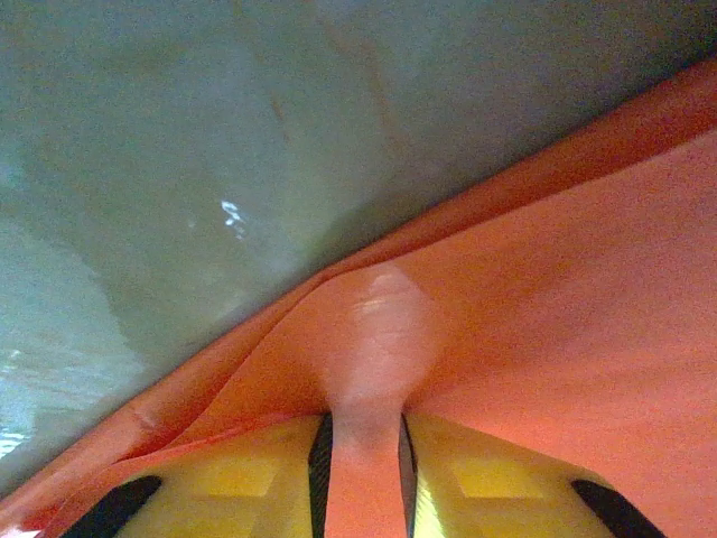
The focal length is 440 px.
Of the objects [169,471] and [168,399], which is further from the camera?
[168,399]

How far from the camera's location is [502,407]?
95 millimetres

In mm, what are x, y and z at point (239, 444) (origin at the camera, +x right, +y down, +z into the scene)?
(-20, 30, 74)

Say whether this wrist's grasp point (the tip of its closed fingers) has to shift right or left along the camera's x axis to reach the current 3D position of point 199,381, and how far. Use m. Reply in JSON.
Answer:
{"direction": "left", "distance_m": 0.031}

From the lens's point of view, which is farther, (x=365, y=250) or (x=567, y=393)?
(x=567, y=393)

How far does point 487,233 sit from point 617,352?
1.72 inches

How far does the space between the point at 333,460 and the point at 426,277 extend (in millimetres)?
59

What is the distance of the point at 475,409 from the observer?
3.73 inches

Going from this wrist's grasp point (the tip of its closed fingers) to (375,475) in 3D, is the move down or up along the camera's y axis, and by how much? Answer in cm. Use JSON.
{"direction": "down", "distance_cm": 2.2}

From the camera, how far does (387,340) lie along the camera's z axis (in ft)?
0.248

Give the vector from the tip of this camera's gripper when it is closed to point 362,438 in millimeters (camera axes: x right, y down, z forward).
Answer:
(0, 8, 3)

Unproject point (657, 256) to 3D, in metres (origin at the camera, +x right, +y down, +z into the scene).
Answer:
(0.045, -0.002, 0.066)

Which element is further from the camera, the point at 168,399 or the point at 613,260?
the point at 168,399

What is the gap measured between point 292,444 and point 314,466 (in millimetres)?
13

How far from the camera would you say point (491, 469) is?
6.8cm

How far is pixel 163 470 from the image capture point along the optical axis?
0.066 m

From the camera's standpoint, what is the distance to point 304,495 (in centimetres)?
7.2

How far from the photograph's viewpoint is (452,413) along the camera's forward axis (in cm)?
9.5

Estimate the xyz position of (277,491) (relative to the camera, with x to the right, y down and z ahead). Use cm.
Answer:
(-1.1, 3.1, 6.1)

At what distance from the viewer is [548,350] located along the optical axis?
3.19 inches

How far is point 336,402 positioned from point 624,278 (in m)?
0.056

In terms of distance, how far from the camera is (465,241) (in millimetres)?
61

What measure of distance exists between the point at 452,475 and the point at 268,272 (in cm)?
4.1

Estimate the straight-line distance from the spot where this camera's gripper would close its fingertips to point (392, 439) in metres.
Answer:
0.012
